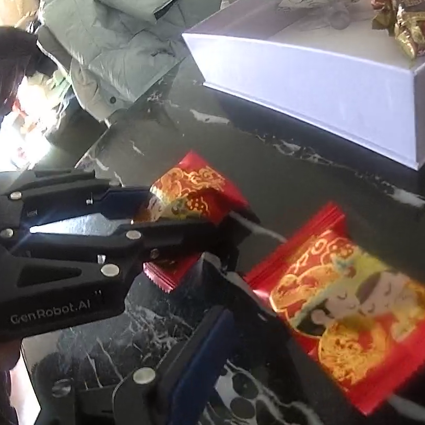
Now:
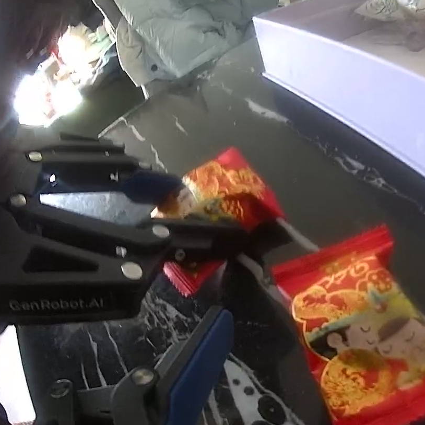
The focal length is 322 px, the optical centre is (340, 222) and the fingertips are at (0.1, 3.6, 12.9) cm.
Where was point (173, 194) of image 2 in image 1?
[143, 205]
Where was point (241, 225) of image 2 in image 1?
[209, 219]
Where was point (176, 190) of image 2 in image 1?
[146, 200]
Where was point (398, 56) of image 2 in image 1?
[320, 38]
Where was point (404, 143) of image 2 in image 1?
[331, 116]
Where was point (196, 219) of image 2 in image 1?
[165, 220]
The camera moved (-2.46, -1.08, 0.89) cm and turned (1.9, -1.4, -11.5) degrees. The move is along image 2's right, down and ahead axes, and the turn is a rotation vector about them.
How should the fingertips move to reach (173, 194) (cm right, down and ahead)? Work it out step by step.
Match in image 1: (143, 205)
Lens distortion: too large to triangulate
Estimated depth ≈ 14.7 cm
Right of the camera ≈ -8.5 cm
Down from the camera ≈ -1.4 cm
Offset = (right, down, depth) − fingertips = (-8.5, -1.4, 14.7) − (0.1, 3.6, 12.9) = (-8.6, -5.0, 1.8) cm
Would closing now pinch that exact spot? no
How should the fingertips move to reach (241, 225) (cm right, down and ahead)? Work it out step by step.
Match in image 1: (209, 219)
Lens distortion: too large to triangulate
Estimated depth ≈ 14.9 cm
Right of the camera = (x − centre x) × depth ÷ focal length = (241 − 340) × 14.9 ÷ 322 = -4.6 cm
Down from the camera = (y − centre y) × depth ÷ focal length = (225 − 222) × 14.9 ÷ 322 = 0.1 cm
Offset = (right, down, depth) − fingertips = (-4.6, 0.1, 14.9) − (0.1, 3.6, 12.9) = (-4.7, -3.5, 2.0) cm
Would closing now pinch that exact spot? no
